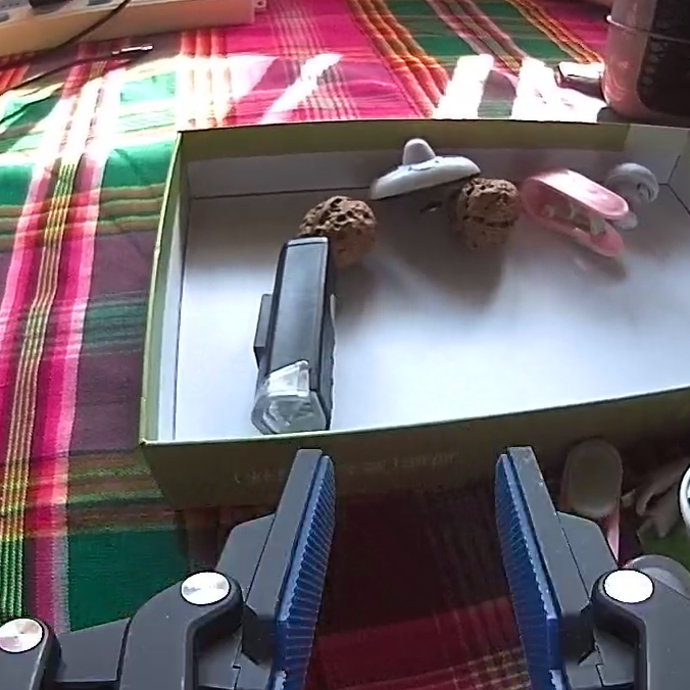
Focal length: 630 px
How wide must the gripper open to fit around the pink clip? Close to 2.6 cm.
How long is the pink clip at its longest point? 4.5 cm end to end.
